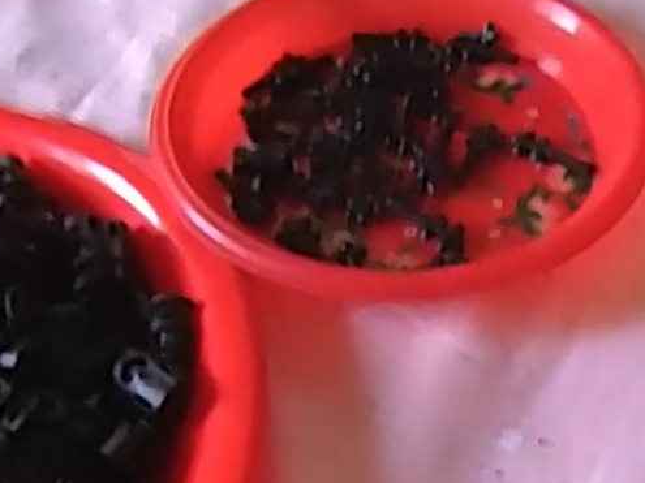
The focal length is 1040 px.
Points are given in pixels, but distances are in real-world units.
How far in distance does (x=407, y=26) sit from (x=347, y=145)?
0.071 meters

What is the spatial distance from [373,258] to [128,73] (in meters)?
0.135

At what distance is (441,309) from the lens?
1.044 ft

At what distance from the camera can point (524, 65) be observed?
0.387 m

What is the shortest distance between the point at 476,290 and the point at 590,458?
0.066 meters

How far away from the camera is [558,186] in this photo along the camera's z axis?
13.62 inches

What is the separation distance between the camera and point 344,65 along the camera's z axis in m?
0.390

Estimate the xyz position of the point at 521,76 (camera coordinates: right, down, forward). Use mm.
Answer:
(75, -63, 385)

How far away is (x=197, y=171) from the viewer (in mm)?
354

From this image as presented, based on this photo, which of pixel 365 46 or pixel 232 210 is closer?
pixel 232 210

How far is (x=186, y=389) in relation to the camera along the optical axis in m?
0.296

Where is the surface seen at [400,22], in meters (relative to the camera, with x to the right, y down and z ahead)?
(0.031, -0.086, 0.405)

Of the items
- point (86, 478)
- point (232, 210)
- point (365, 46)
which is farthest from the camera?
point (365, 46)

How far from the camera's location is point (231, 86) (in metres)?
0.378

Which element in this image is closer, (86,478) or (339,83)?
(86,478)

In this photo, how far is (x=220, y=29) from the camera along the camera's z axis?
38.5cm

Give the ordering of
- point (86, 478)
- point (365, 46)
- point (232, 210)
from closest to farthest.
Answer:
1. point (86, 478)
2. point (232, 210)
3. point (365, 46)

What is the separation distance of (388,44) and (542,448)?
0.177 m

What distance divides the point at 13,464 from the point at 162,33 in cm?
20.0

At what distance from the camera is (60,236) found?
320mm

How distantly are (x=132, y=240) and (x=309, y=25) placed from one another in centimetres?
11.9

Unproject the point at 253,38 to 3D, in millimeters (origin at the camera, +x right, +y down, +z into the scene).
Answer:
(-25, -75, 389)
